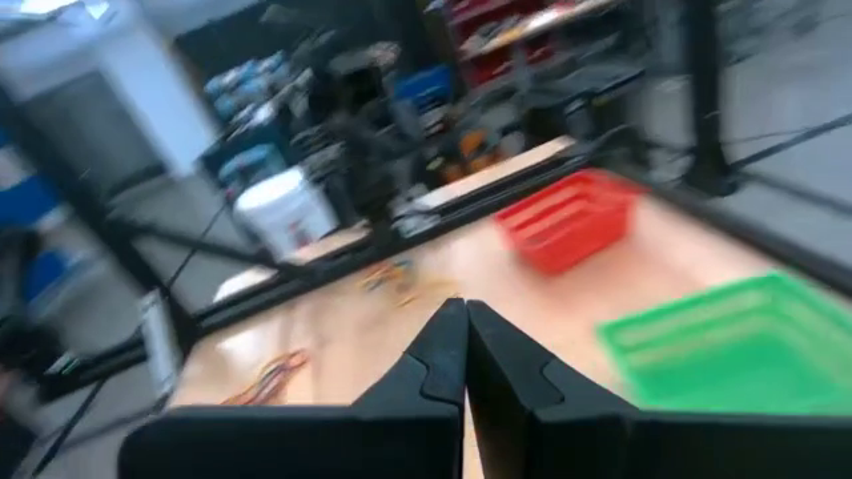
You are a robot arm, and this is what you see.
<question>If this photo were rotated a quarter turn anticlockwise, which part would the green basket @ (740, 350) end up in, bottom or top?</question>
<answer>top</answer>
<question>Which half of the picture (left or right) would you mask so that the red basket @ (587, 228) disappears?</question>
<answer>right</answer>
